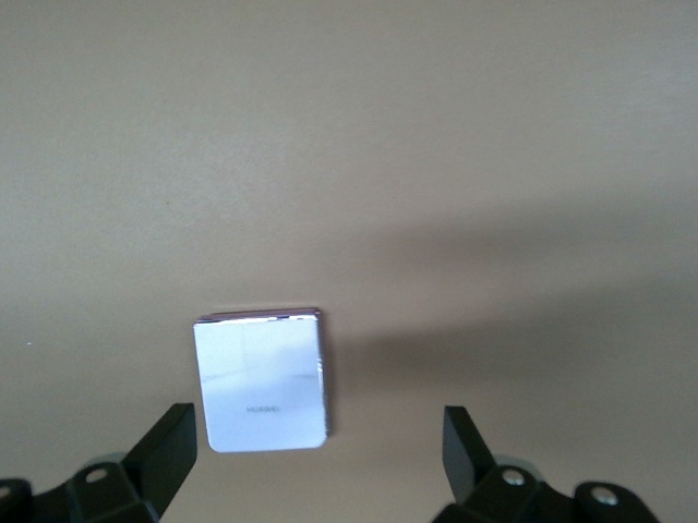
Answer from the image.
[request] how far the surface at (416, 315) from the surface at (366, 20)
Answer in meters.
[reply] roughly 0.174 metres
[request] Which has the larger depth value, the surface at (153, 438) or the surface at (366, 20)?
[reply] the surface at (366, 20)
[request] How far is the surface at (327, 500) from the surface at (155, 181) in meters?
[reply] roughly 0.234 metres
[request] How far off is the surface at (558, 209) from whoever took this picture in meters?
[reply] roughly 0.245 metres
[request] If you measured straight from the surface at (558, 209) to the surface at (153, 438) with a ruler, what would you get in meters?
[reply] roughly 0.232 metres
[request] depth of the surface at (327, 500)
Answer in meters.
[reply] roughly 0.280 metres
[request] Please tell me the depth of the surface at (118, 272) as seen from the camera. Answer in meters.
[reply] roughly 0.265 metres
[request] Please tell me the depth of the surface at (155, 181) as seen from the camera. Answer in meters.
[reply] roughly 0.256 metres
